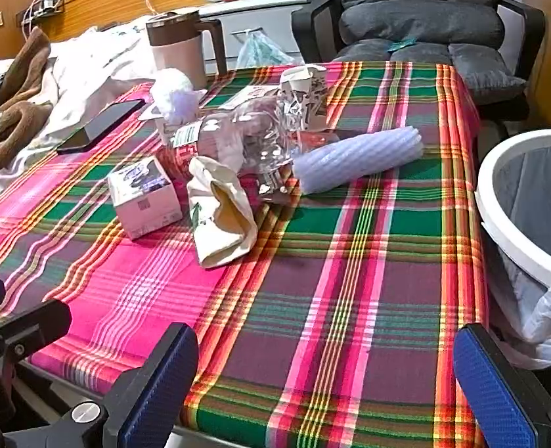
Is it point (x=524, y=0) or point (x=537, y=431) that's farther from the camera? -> point (x=524, y=0)
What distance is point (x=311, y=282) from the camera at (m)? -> 0.252
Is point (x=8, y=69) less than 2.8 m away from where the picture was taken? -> Yes.
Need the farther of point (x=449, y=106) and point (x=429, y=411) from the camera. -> point (x=449, y=106)
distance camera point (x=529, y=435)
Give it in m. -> 0.063
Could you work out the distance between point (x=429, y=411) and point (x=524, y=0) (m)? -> 1.356
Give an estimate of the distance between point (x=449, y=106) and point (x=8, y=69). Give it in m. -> 1.644
